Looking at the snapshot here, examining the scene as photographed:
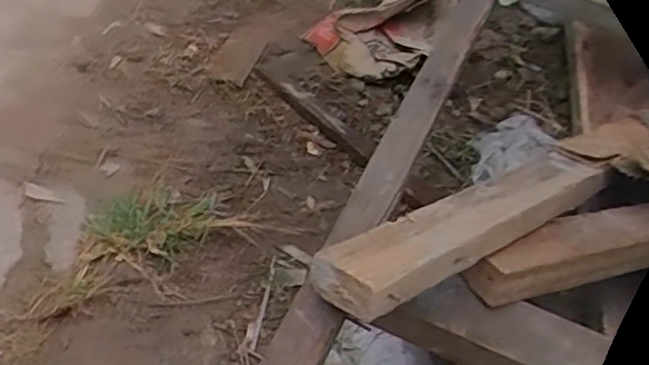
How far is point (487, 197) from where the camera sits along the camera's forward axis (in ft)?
2.018

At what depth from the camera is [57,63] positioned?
3.441 ft

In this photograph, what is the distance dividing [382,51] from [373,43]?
0.027m

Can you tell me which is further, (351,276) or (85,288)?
(85,288)

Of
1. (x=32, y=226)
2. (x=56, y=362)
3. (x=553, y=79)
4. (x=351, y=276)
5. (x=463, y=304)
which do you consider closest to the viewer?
(x=351, y=276)

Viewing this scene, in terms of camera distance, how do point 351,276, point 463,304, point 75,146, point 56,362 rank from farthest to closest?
point 75,146
point 56,362
point 463,304
point 351,276

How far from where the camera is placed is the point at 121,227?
83.5cm

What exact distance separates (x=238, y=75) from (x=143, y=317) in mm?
448

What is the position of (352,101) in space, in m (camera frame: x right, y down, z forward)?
(0.044, -0.126, 1.079)

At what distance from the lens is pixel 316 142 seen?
99.3 centimetres

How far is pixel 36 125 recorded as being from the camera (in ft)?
3.116

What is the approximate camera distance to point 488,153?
0.996 metres

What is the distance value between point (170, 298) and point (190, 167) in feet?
0.713

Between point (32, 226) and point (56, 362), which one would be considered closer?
point (56, 362)

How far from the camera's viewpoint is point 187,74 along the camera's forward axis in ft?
3.480

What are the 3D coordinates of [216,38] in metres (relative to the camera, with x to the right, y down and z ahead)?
(-0.176, -0.234, 1.117)

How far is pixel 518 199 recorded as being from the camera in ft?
2.006

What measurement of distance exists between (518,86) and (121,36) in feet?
2.141

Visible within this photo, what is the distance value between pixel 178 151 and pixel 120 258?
0.205m

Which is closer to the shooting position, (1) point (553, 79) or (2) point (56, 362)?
(2) point (56, 362)

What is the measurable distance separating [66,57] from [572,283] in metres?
0.809

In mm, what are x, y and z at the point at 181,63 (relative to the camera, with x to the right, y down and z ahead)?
(-222, -184, 1071)

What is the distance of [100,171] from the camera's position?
0.920 m
